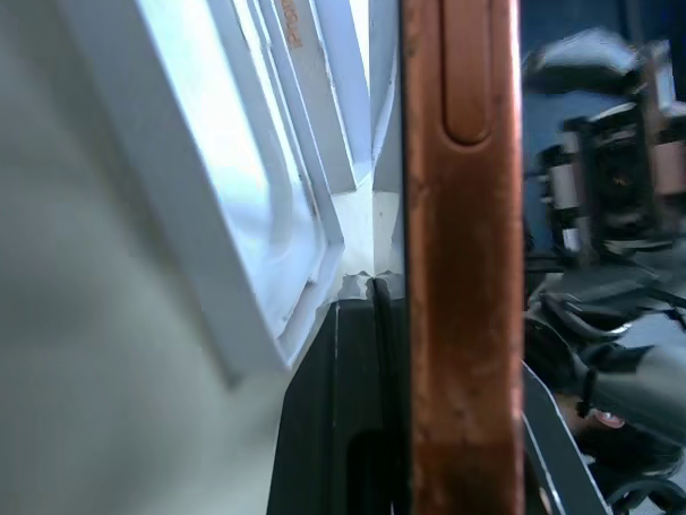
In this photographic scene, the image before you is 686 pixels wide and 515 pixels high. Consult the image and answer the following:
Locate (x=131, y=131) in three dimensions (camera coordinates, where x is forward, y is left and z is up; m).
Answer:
(0.115, 0.055, 0.033)

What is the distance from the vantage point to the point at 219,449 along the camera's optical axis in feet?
0.46

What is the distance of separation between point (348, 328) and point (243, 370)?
3.77 inches

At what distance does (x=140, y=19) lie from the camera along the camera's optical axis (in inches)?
4.04

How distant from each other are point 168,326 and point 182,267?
0.02 m

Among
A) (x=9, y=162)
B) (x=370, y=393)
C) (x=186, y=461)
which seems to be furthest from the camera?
(x=186, y=461)

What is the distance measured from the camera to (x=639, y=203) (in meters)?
0.18

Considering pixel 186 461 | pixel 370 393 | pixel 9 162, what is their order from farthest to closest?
pixel 186 461, pixel 9 162, pixel 370 393

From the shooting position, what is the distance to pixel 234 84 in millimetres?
171

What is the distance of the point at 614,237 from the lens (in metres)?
0.18

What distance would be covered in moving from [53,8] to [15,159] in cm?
3.7

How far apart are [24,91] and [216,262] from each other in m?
0.06

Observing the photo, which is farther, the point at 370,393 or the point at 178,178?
the point at 178,178

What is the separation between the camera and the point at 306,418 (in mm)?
62

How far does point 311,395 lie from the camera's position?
6.4 centimetres

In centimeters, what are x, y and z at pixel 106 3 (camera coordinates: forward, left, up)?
(10.1, 5.4, 5.8)

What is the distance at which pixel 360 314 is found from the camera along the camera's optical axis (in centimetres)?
7.5

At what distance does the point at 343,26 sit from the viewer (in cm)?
27.1

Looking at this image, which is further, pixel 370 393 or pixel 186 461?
pixel 186 461

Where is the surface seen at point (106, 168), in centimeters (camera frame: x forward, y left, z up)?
(11.1, 5.9, 2.2)

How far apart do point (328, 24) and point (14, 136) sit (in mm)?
206

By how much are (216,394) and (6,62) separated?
103 mm

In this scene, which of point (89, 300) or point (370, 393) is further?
point (89, 300)
